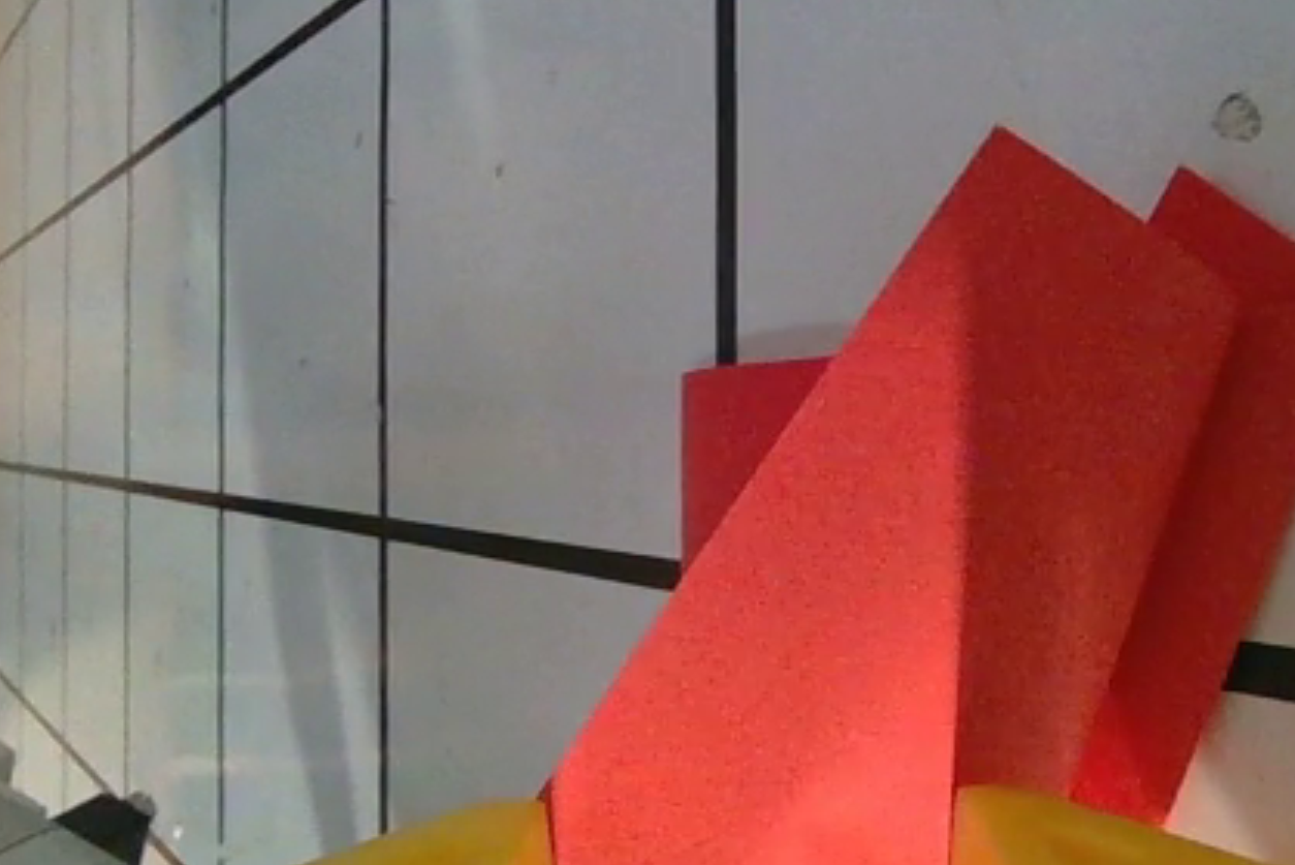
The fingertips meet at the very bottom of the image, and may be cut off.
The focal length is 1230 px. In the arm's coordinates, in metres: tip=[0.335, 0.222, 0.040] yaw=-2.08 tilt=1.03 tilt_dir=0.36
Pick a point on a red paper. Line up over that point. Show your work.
Red paper: at (937, 547)
Where the gripper would land: (755, 856)
Gap right in the picture ≈ 0.012 m
Gap up in the picture ≈ 0.022 m
Picture right, in the arm's axes = (cos(yaw), sin(yaw)) = (cos(-2.08), sin(-2.08)) = (-0.487, -0.873)
Picture up, in the arm's axes = (-sin(yaw), cos(yaw)) = (0.873, -0.487)
Move = gap right × picture right + gap up × picture up = 0.012 × (-0.487, -0.873) + 0.022 × (0.873, -0.487) = (0.013, -0.021) m
New position = tip + move = (0.335, 0.222) + (0.013, -0.021) = (0.348, 0.201) m
Distance to move = √(0.013² + (-0.021)²) = 0.025 m
Lined up before the move (within 0.02 m)? 0.025 ≥ 0.02, so no
